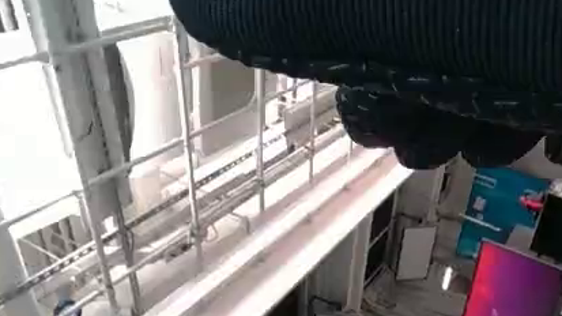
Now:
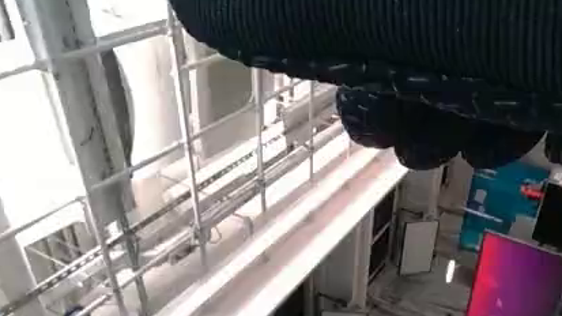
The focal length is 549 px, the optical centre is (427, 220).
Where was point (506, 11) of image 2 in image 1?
moved
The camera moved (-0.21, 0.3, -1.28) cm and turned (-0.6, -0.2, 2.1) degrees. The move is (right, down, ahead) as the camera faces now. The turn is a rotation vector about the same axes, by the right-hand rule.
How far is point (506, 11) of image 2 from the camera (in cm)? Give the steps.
Match in image 1: it moved, so can't triangulate
Estimated depth ≈ 6.7 cm
